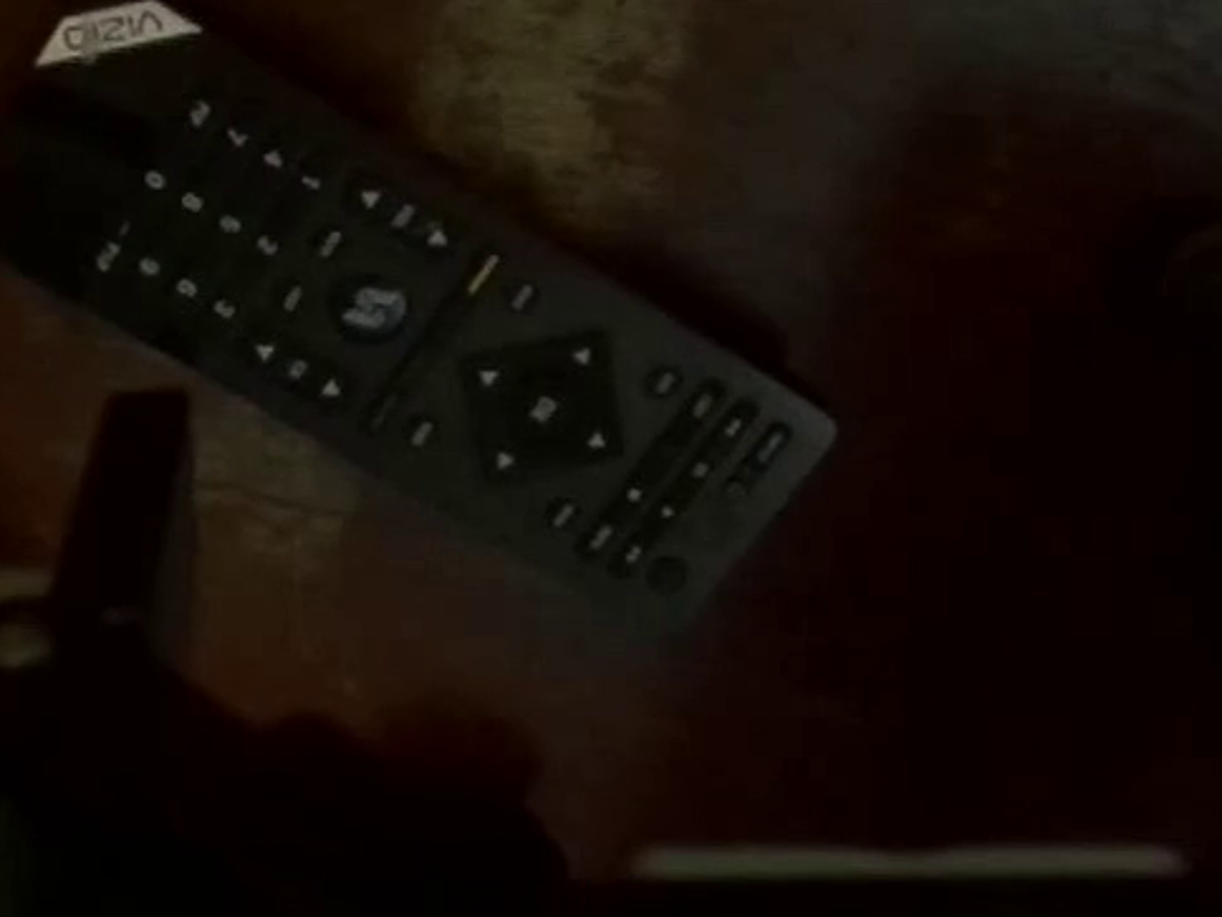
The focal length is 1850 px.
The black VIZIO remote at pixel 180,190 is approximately 5.3 centimetres in width.
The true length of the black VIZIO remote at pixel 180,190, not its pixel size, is 16.0 centimetres.
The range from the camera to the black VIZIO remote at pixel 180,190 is 31.9 centimetres.
